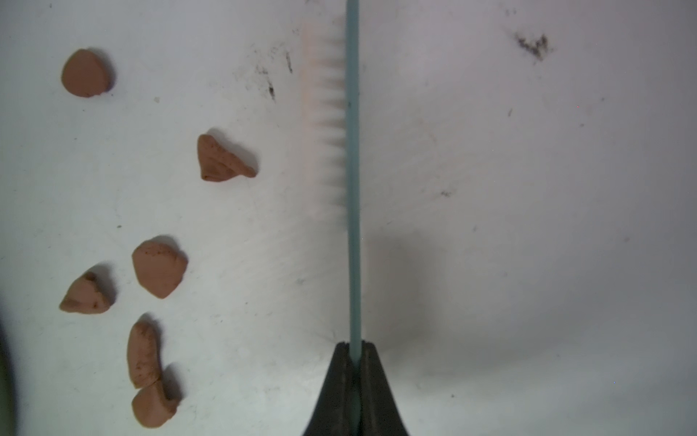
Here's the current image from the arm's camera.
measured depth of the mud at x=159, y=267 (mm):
118
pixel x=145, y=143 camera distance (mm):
116
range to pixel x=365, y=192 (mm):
102
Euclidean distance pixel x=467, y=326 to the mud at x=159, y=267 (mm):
142
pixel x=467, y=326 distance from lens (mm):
100
